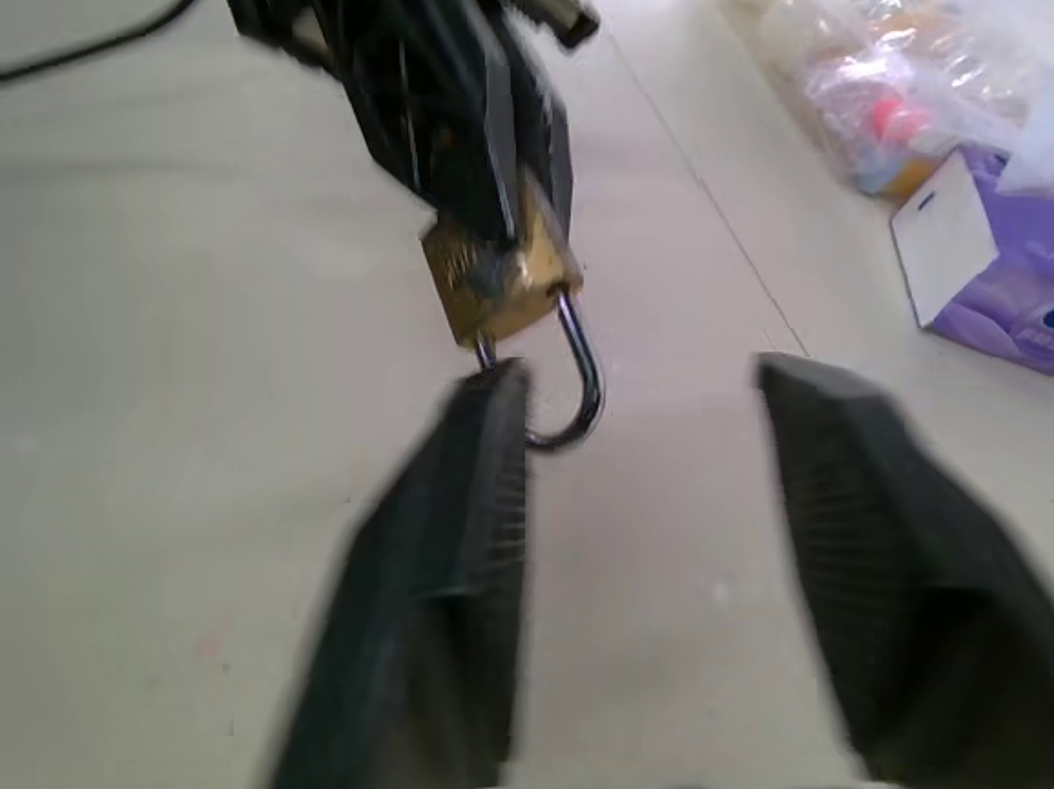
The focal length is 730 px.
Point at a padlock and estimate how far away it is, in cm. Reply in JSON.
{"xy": [496, 288], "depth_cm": 12.0}
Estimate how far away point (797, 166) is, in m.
0.426
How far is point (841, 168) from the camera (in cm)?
42.9
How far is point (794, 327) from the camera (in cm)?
33.6
